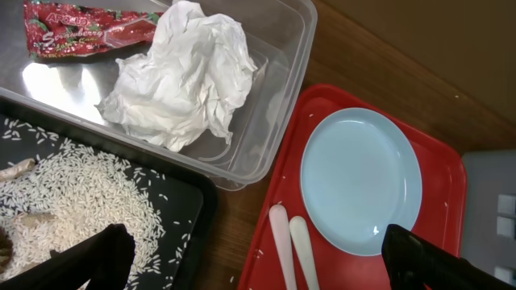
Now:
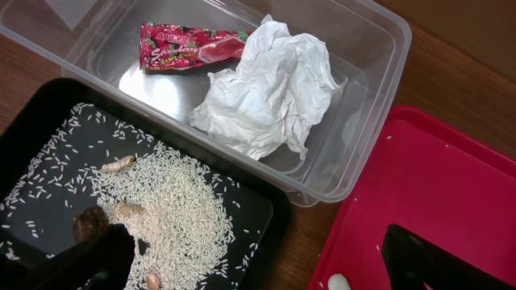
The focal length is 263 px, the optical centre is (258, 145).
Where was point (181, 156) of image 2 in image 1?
[95, 153]
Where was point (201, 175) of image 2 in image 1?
[121, 171]
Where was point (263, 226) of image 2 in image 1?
[194, 215]
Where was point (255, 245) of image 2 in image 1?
[187, 235]
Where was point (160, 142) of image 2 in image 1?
[67, 139]
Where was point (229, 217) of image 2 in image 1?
[156, 211]
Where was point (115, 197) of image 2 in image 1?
[15, 208]
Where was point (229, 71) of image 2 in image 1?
[141, 56]
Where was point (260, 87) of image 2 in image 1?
[174, 72]
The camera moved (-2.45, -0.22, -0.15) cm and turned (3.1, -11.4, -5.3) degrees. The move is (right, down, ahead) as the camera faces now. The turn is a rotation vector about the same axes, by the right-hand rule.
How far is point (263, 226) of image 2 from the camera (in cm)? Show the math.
In image 1: (194, 215)
Lens distortion: small
Without the rotation = (194, 215) rotated by (-3.1, 11.4, 5.3) degrees = (240, 224)
Parallax in x = 240 - 263 = -23 px
Pixels from centre = 240 - 258 = -18 px
Depth = (focal length * move right - pixels from centre * move ahead) / parallax = (263 * (-2.45) - (-18) * (-0.15)) / (-23) = (-644.35 - 2.7) / (-23) = -647.05 / (-23) = 28.1 cm
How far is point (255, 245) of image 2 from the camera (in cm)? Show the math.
In image 1: (187, 235)
Lens distortion: small
Without the rotation = (187, 235) rotated by (-3.1, 11.4, 5.3) degrees = (232, 243)
Parallax in x = 232 - 255 = -23 px
Pixels from centre = 232 - 258 = -26 px
Depth = (focal length * move right - pixels from centre * move ahead) / parallax = (263 * (-2.45) - (-26) * (-0.15)) / (-23) = (-644.35 - 3.9) / (-23) = -648.25 / (-23) = 28.2 cm
